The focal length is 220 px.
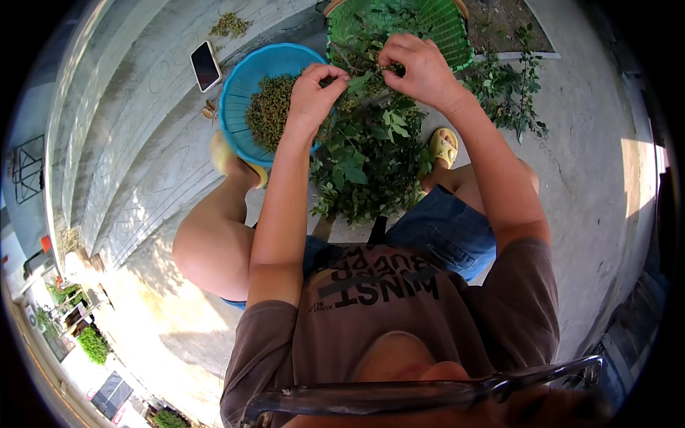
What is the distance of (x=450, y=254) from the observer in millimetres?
374

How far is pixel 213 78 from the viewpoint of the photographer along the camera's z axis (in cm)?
43.4

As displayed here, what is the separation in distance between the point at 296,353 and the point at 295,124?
0.274 meters

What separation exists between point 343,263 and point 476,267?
264 mm

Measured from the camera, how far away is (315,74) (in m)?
0.251

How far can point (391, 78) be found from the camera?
0.250m

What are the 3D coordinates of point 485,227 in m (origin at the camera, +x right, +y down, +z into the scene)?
(0.247, 0.007, 0.310)

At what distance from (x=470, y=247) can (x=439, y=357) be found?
0.234 m

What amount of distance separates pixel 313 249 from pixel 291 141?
27.6 centimetres

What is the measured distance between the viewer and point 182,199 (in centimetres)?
76.9

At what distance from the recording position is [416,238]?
43.6 cm

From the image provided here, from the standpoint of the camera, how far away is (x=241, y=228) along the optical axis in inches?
14.85

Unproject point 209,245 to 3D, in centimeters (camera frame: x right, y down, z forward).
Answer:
(-19.1, 3.3, 28.8)

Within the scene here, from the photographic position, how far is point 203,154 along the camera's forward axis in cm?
69.4

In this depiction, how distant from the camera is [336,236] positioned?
2.976 ft

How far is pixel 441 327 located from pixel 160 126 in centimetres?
92.7

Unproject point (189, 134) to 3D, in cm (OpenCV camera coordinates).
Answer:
(-58.6, -35.1, 67.4)
